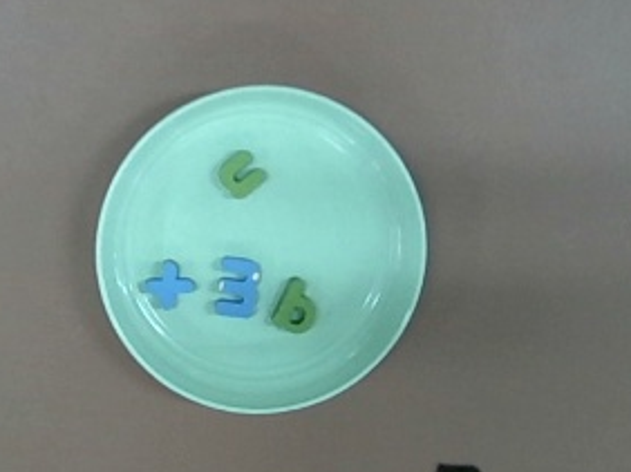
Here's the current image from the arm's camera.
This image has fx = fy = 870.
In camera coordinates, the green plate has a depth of 542 millimeters.
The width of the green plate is 200 millimeters.
